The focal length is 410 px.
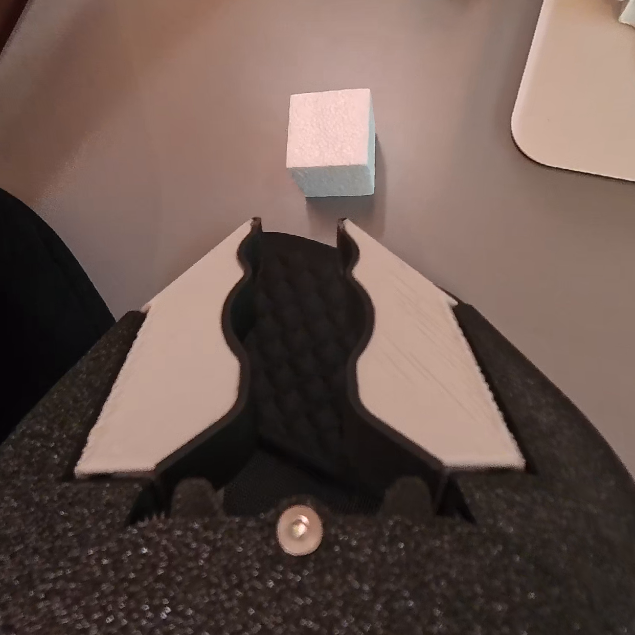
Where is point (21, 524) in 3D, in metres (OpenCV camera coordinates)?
(-0.040, 0.027, 0.058)

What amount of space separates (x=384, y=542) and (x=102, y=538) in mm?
36

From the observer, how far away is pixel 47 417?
2.79 inches

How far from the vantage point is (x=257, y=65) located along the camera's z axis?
0.979ft

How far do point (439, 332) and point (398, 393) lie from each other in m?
0.020

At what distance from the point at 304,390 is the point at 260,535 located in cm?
19.7

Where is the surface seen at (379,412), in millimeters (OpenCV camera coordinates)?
(11, 16, 74)

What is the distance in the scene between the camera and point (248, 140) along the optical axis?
0.294 meters

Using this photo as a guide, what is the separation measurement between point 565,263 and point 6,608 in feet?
0.904

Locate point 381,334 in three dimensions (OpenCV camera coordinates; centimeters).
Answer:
(1.4, 0.3, 8.9)

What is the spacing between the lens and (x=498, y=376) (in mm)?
81

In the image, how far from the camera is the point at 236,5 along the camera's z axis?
1.005ft

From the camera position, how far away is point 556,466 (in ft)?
0.223

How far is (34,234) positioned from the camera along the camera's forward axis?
0.291 metres

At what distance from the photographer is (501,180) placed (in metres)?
0.256

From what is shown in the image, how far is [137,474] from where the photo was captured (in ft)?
0.212
